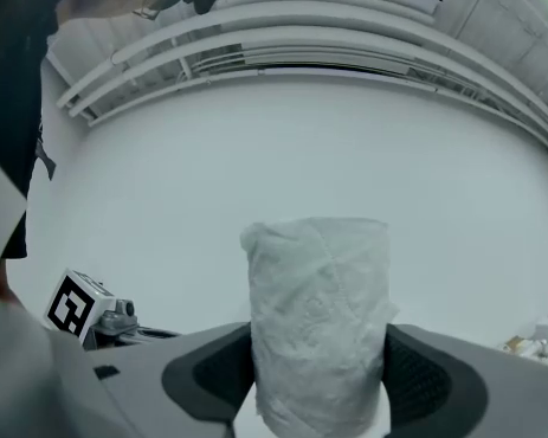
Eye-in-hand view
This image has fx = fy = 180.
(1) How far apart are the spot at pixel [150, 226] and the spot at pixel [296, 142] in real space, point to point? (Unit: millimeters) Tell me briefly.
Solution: 892 millimetres
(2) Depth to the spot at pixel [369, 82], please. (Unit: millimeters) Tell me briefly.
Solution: 1084 millimetres from the camera.
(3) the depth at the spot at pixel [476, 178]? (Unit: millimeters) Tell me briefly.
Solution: 691 millimetres.
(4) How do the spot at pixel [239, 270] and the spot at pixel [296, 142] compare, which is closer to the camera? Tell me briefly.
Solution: The spot at pixel [239, 270], it seems.
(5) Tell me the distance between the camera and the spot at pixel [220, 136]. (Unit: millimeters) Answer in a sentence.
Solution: It's about 1040 millimetres away.
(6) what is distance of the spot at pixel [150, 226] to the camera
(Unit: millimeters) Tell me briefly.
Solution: Around 908 millimetres.
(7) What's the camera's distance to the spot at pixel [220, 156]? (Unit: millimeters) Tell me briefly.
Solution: About 980 millimetres.
